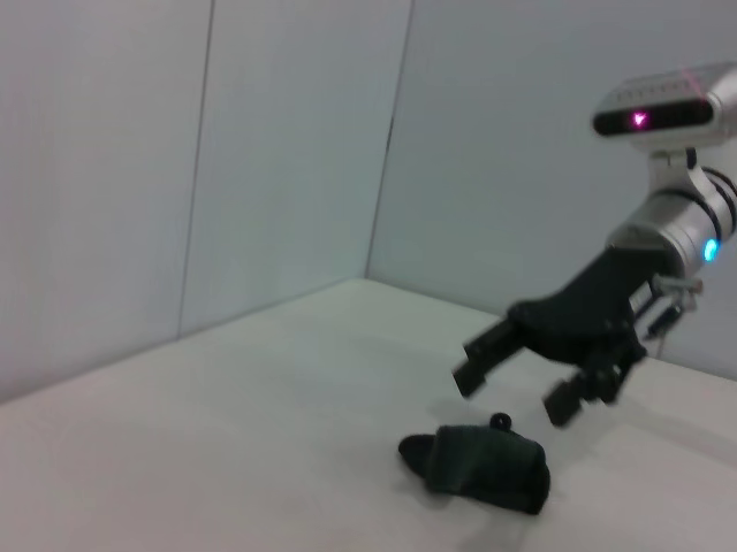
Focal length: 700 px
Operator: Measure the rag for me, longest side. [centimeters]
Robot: 10.3 cm
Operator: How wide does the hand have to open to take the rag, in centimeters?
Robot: 4.9 cm
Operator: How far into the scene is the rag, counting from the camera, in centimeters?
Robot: 45.7 cm
